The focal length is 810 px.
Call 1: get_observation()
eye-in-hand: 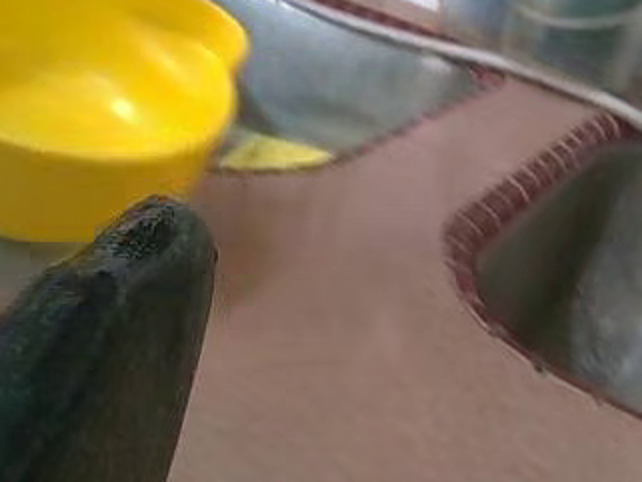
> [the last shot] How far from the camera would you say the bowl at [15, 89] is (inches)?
About 11.0 in
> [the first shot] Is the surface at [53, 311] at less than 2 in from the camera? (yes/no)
No
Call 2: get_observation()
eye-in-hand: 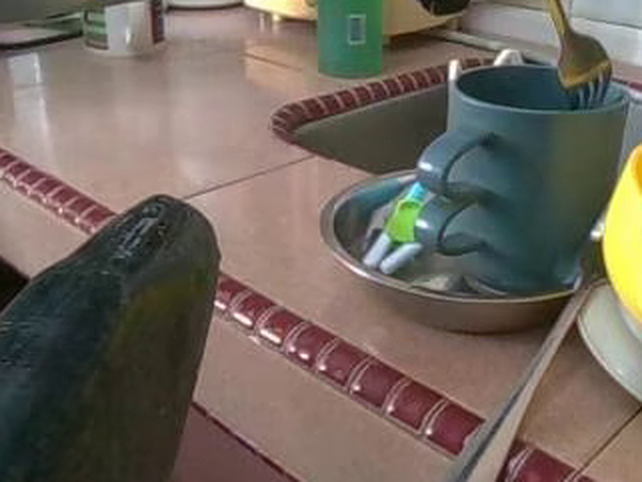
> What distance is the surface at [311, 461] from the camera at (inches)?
About 14.3 in
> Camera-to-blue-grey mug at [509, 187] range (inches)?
About 13.1 in
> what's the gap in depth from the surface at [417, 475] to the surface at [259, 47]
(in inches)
About 20.4 in
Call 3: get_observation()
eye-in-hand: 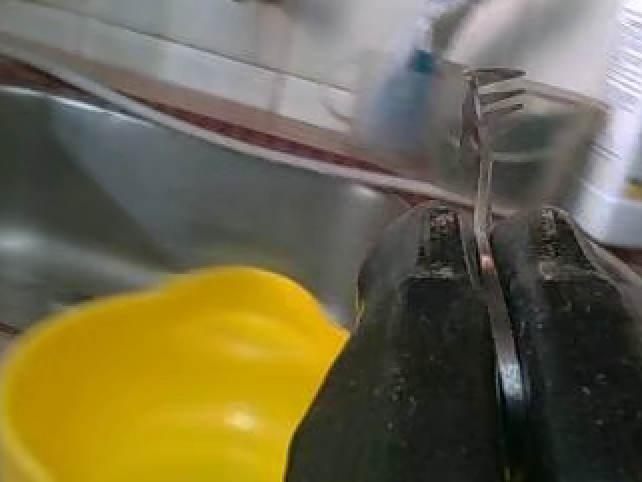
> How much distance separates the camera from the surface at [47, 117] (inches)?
About 26.4 in
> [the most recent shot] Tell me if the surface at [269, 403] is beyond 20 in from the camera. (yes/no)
No
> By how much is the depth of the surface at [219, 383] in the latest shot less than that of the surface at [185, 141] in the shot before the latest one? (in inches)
12.2 in
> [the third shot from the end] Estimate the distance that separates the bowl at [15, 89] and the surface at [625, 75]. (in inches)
About 15.3 in
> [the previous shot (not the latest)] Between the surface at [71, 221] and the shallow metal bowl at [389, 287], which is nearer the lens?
The shallow metal bowl at [389, 287]
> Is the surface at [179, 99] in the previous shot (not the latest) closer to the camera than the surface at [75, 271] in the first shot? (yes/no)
No
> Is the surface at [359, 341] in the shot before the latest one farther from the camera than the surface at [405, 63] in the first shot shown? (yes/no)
No
